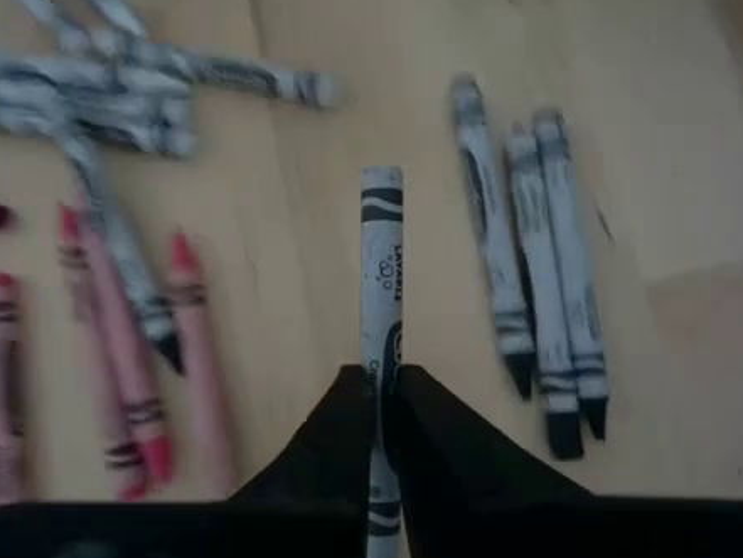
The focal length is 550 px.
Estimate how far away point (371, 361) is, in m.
0.104
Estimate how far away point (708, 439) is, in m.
0.139
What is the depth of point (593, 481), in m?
0.141
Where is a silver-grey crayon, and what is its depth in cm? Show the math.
Pixel: (489, 201)
Opposite edges: (464, 77), (526, 398)
Span in pixels = sqrt((526 - 464)^2 + (398 - 77)^2) = 327 px
Real span: about 9.4 cm
Distance = focal length * real span / span in pixels = 550 * 9.4 / 327 = 15.8 cm
